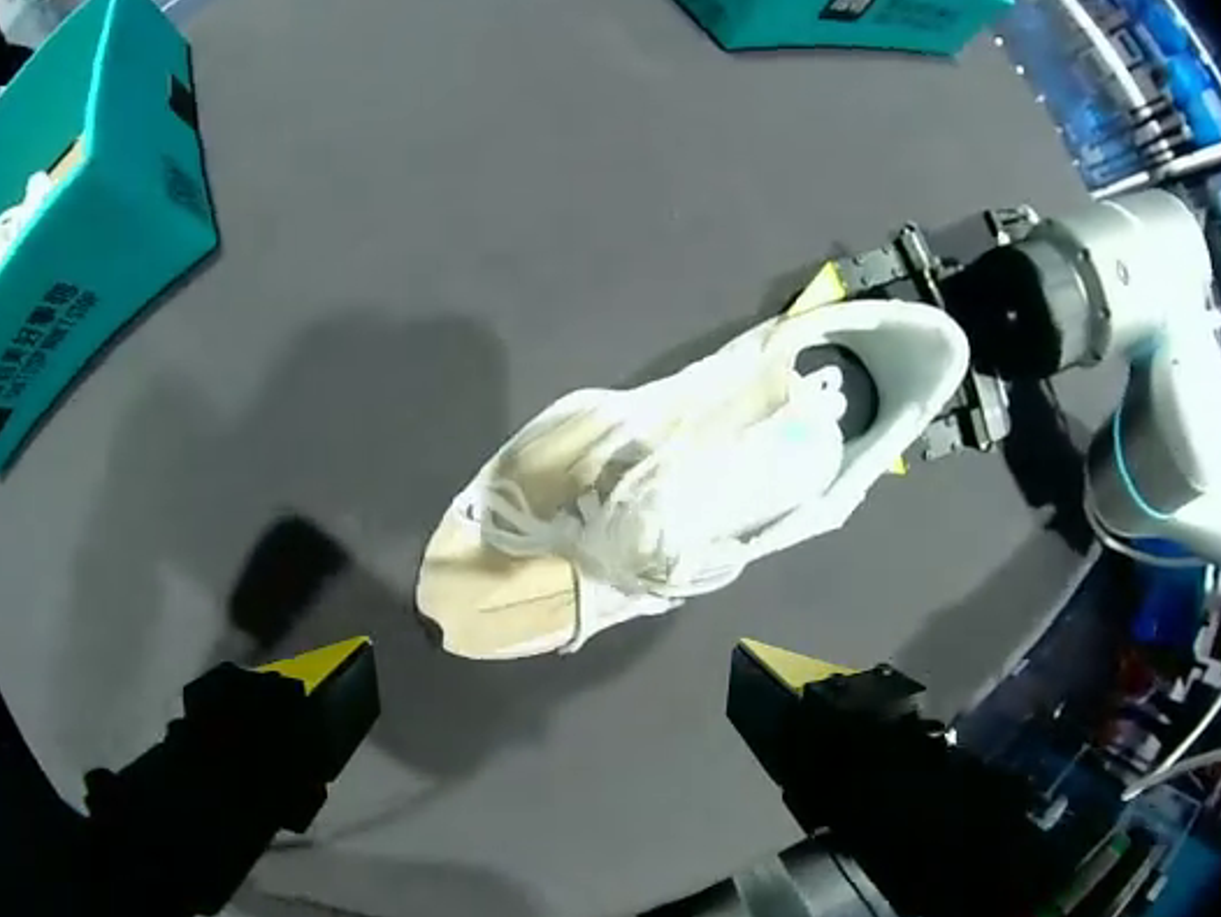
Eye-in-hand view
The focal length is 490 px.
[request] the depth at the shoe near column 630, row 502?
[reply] About 18.0 cm.
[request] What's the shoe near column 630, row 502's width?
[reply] About 8.9 cm.
